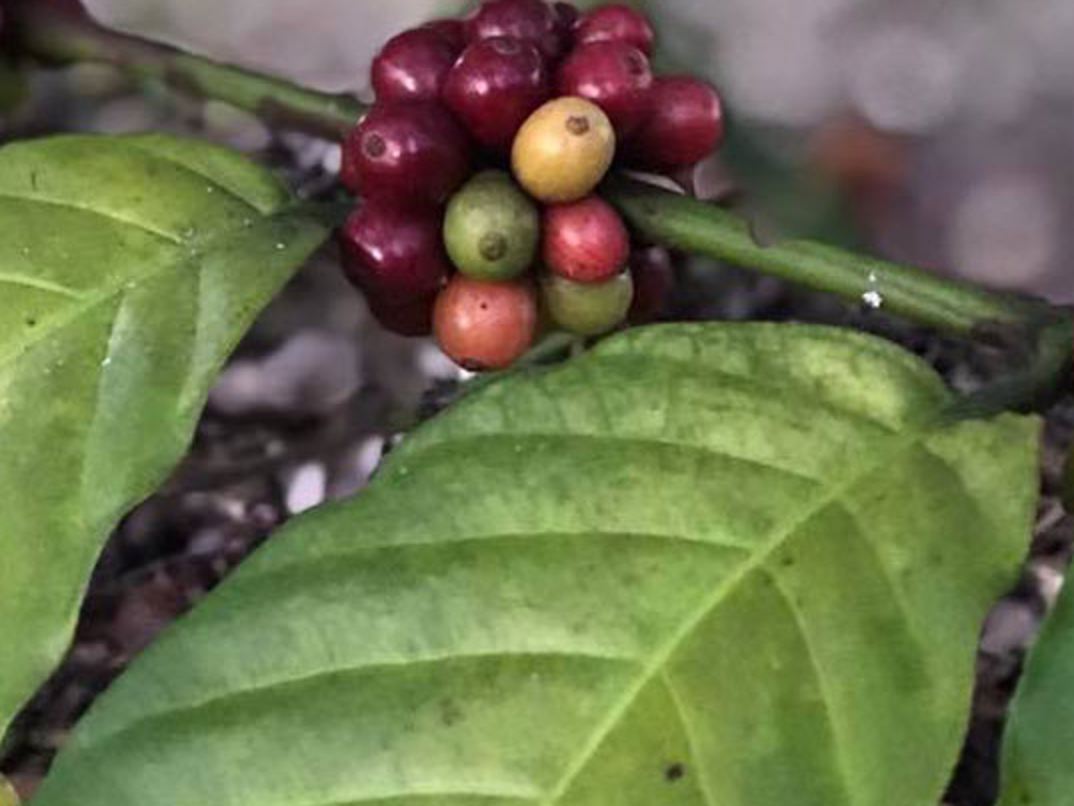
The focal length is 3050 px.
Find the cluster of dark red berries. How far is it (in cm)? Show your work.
Position in the image: (513, 173)
Edges: (393, 329), (637, 13)
Size in pixels = sqrt((637 - 393)**2 + (329 - 13)**2) = 399 px
Actual size ~ 4.3 cm
Distance = focal length * actual size / size in pixels = 3050 * 4.3 / 399 = 32.9 cm
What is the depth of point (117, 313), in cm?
32.1
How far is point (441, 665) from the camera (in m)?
0.290
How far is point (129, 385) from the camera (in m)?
0.315
